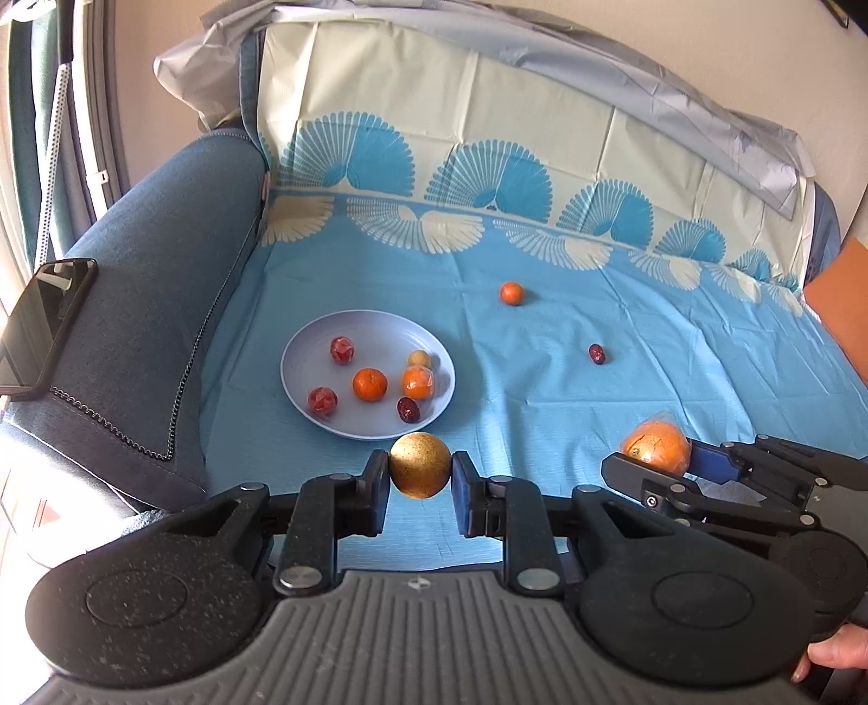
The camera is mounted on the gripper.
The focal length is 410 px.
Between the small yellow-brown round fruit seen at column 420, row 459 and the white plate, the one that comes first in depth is the small yellow-brown round fruit.
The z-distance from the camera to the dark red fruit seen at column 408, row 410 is 42.8 cm.
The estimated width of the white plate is 19.8 cm.
